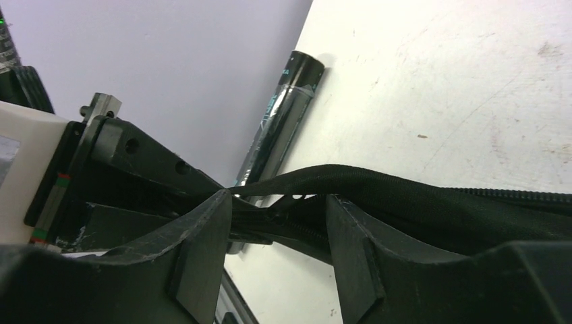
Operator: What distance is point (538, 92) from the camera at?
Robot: about 10.0 inches
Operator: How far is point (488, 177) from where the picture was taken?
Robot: about 10.5 inches
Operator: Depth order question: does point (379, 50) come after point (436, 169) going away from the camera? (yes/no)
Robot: yes
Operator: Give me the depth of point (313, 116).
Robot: about 20.8 inches
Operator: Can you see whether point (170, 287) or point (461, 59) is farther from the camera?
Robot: point (461, 59)
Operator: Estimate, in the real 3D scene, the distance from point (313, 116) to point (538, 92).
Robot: about 12.7 inches
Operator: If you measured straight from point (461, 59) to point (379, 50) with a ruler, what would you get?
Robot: about 5.4 inches
